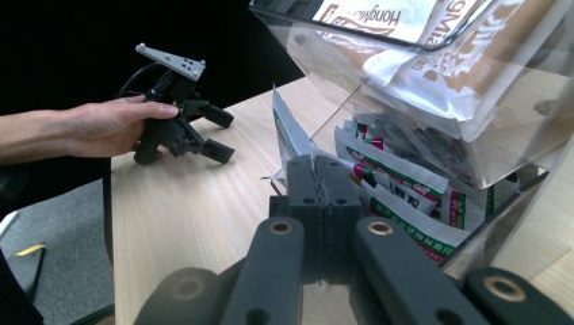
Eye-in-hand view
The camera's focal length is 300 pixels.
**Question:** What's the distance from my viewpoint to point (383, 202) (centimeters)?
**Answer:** 16.5

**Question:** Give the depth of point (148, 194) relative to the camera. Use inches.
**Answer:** 14.9

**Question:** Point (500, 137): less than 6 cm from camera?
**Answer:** no

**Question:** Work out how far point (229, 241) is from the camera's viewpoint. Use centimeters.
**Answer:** 29.2

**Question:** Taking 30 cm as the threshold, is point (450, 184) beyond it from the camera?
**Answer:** no

